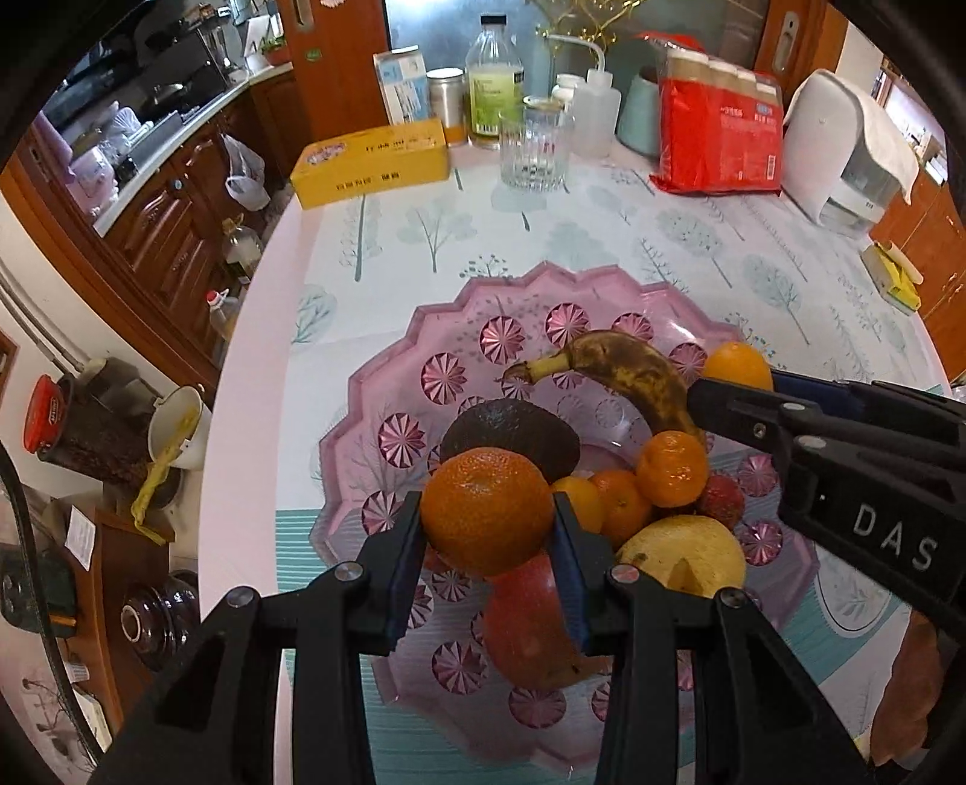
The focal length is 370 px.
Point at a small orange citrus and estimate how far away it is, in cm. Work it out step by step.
Position in the image: (488, 502)
Endpoints: (428, 540), (545, 481)
Size in pixels = √((545 − 428)² + (540 − 481)²) = 131 px
Physical size ≈ 3.9 cm
Distance = focal length × physical size / size in pixels = 370 × 3.9 / 131 = 11.0 cm
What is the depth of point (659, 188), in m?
0.372
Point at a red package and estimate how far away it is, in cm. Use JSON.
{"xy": [699, 131], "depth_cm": 28.9}
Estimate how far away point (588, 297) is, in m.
0.218
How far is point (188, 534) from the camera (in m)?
0.872
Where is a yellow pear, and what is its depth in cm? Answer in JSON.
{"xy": [692, 554], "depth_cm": 14.2}
